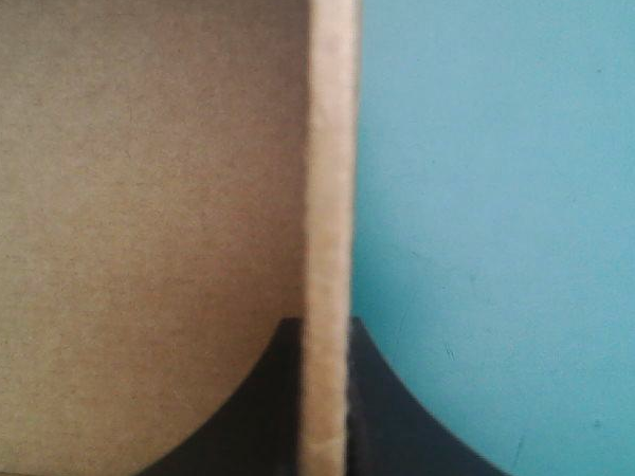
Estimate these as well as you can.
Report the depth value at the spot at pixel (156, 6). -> Roughly 13.4 cm.
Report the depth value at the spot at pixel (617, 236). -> Roughly 24.9 cm.
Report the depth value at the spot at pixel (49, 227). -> Roughly 14.6 cm.
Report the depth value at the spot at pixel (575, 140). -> Roughly 25.1 cm.
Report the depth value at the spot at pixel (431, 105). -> Roughly 25.7 cm.
